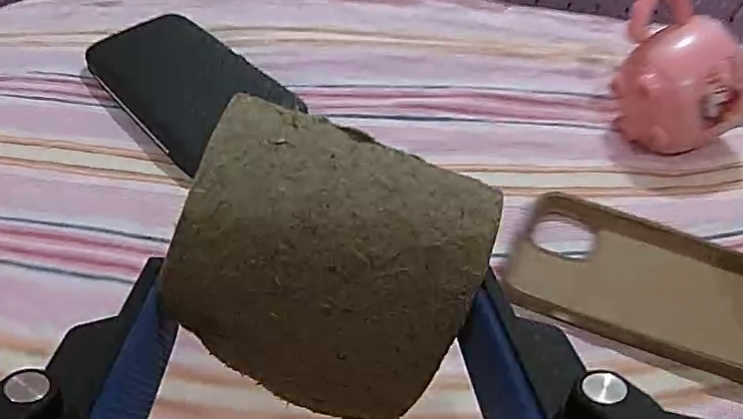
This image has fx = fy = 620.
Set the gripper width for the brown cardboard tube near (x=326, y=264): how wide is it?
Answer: 5.3 cm or so.
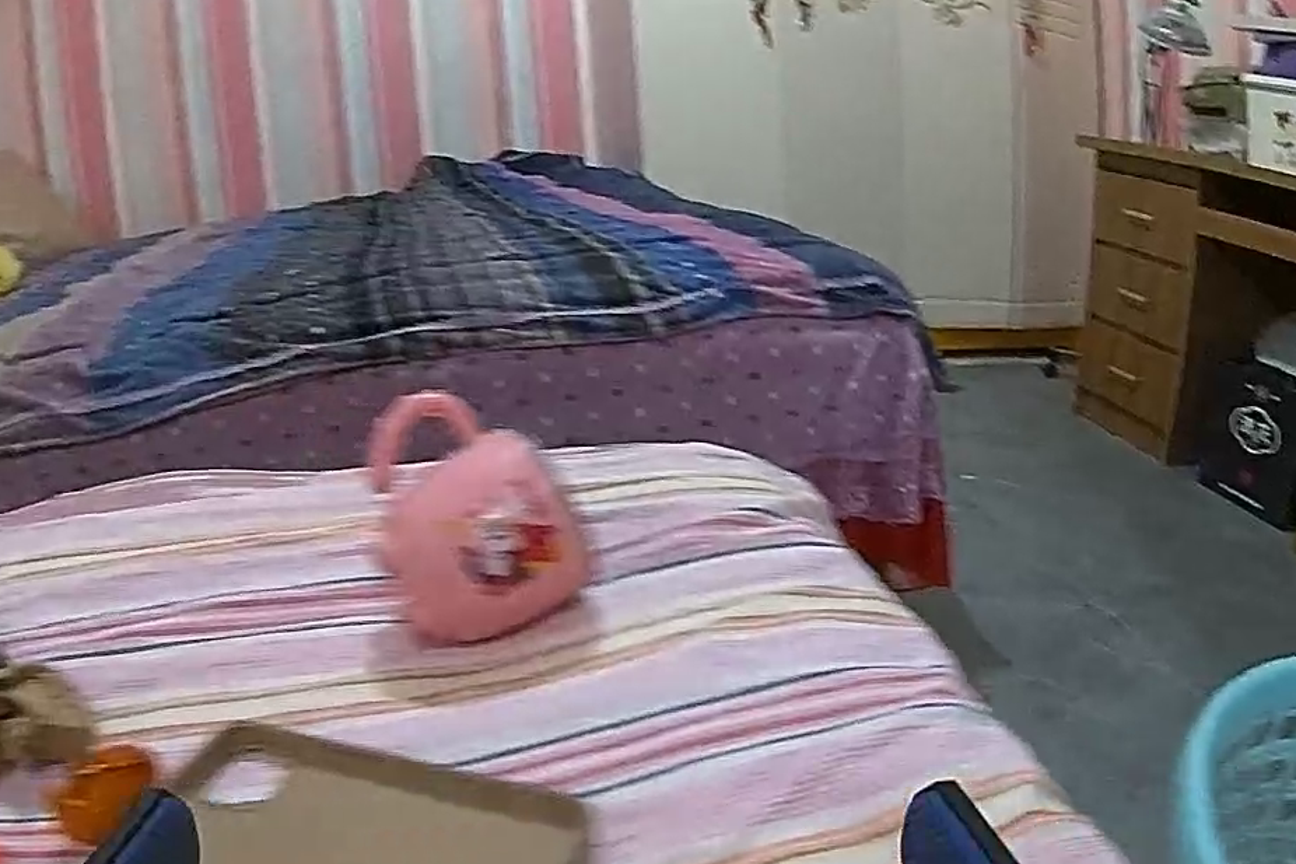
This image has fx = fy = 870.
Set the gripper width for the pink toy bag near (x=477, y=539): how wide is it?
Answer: 7.4 cm or so.
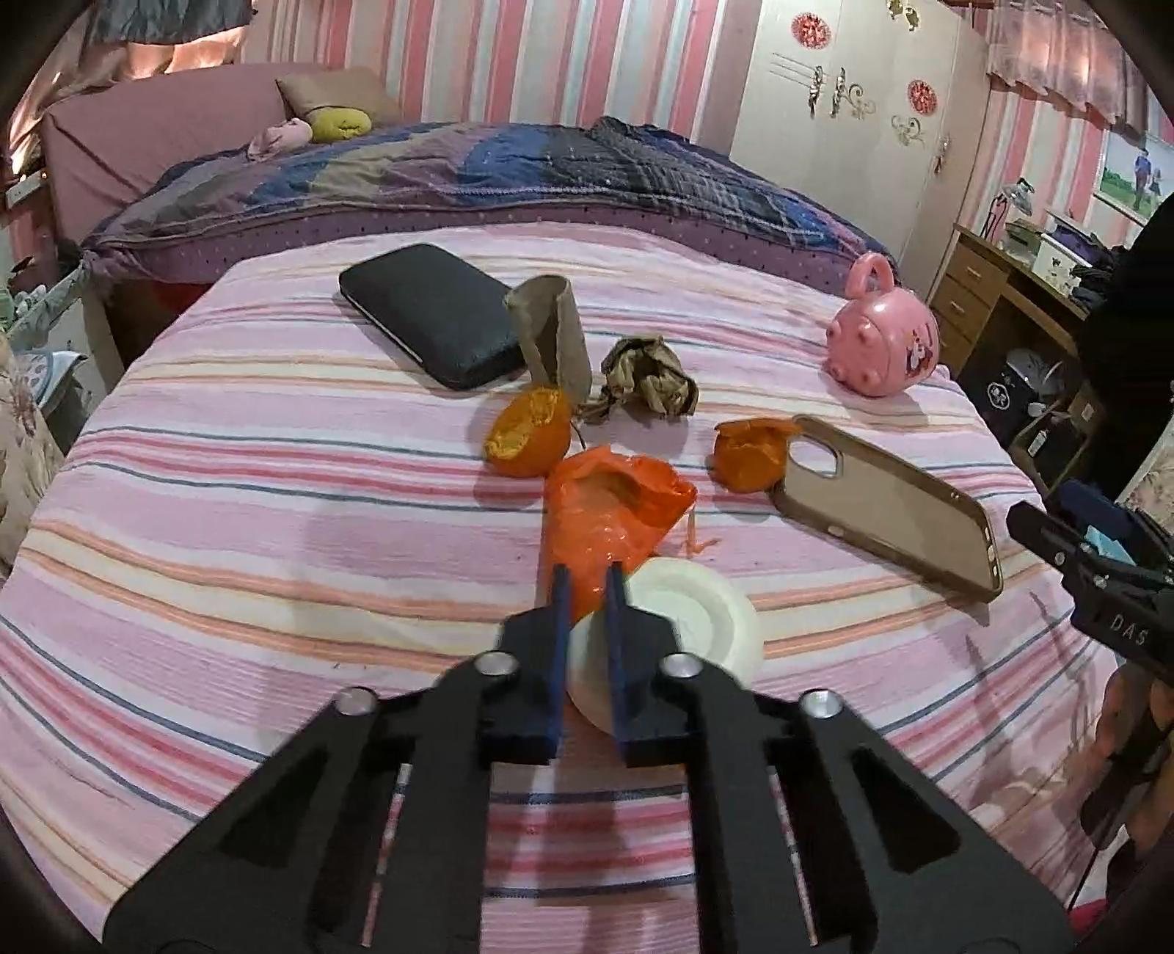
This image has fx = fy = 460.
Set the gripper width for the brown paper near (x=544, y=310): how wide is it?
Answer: 2.9 cm or so.
